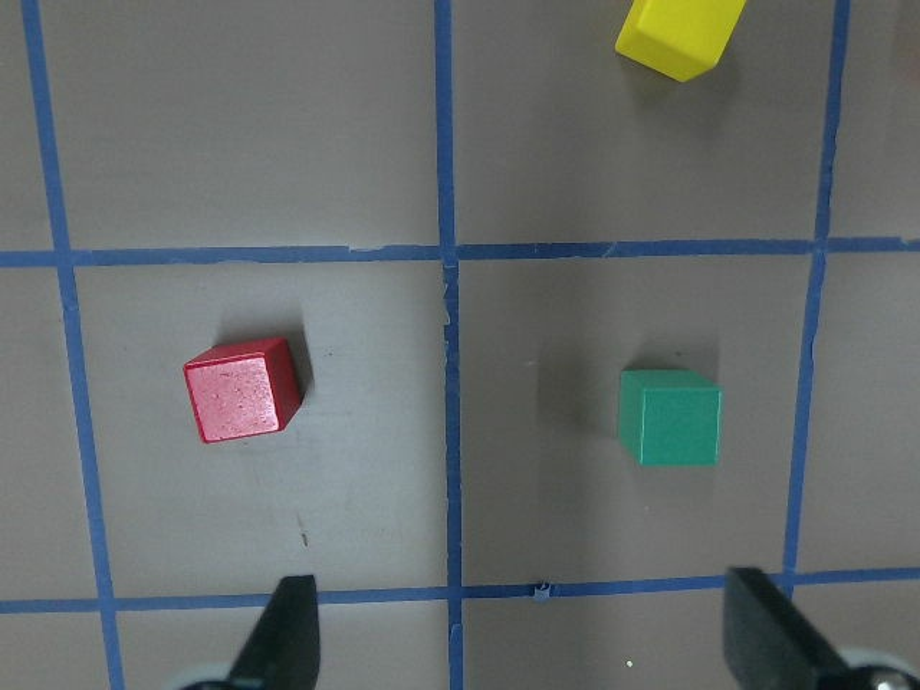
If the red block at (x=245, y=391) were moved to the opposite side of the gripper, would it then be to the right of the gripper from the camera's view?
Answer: Yes
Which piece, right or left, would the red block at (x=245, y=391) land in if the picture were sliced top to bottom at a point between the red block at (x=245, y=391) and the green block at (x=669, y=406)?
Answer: Left
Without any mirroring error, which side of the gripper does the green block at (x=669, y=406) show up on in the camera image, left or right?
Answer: Right
